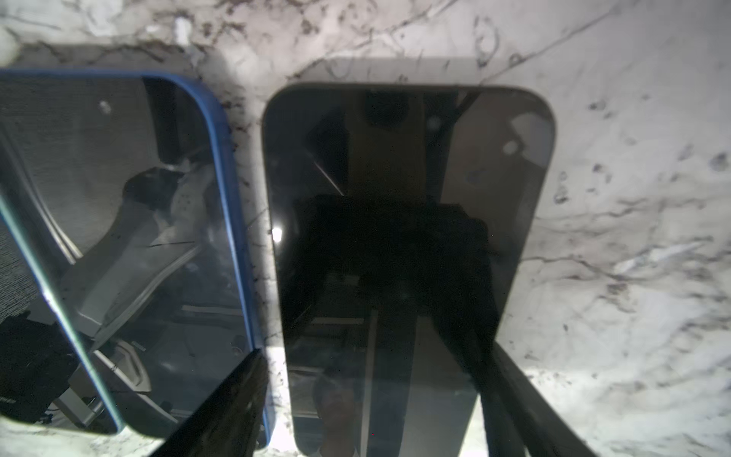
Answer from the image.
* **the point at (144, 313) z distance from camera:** 9.1 centimetres
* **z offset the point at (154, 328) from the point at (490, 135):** 2.8 centimetres
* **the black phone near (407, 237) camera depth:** 7.5 centimetres
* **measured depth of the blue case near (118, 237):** 7.9 centimetres
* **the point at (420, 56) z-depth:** 6.4 centimetres
